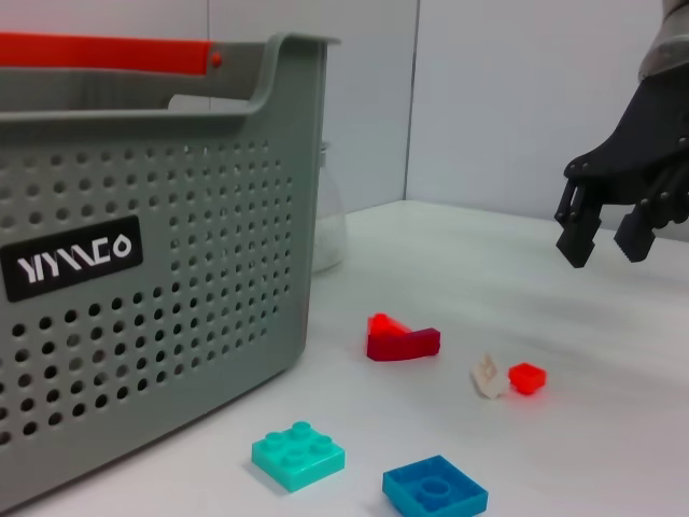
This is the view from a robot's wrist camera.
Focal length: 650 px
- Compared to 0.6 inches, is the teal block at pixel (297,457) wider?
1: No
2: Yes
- 2
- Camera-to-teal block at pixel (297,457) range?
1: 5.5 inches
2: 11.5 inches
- 2
